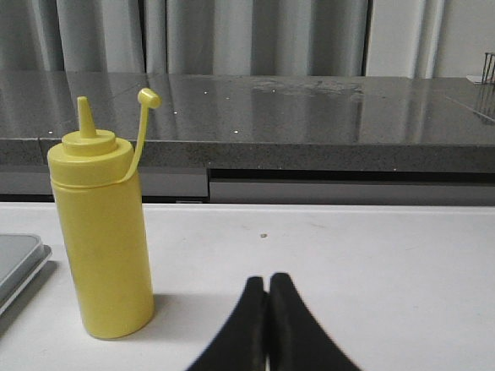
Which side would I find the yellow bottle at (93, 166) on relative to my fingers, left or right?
left
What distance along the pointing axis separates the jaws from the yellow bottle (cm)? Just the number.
19
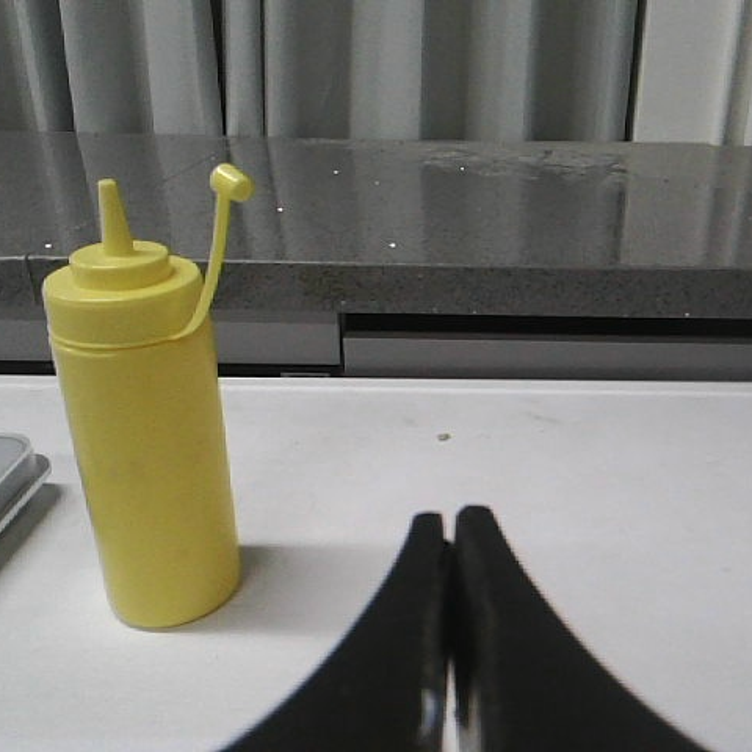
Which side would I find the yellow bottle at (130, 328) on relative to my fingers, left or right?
left
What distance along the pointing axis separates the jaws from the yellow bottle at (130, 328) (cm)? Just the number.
19
